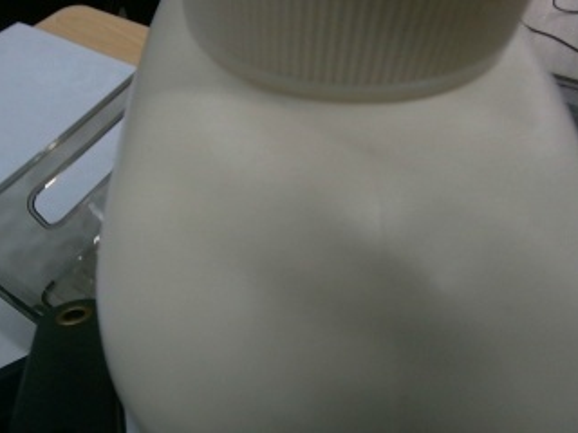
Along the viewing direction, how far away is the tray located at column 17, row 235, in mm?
about 185 mm
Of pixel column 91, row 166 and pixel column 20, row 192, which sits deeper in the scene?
pixel column 91, row 166
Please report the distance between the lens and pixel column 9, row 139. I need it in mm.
about 289 mm
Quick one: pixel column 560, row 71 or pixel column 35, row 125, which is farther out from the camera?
pixel column 560, row 71
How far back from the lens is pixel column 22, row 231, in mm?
about 188 mm
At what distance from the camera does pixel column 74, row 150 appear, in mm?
about 198 mm
